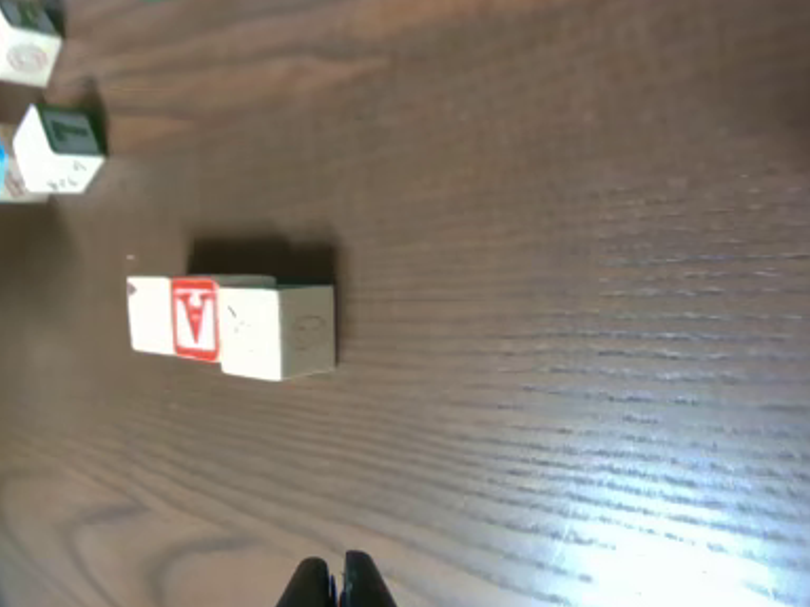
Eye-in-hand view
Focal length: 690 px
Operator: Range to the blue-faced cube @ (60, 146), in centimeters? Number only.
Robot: 31.9
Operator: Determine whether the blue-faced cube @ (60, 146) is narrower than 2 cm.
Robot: no
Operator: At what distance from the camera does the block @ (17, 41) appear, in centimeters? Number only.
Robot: 33.5
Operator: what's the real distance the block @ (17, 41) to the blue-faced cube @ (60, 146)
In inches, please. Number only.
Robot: 2.6
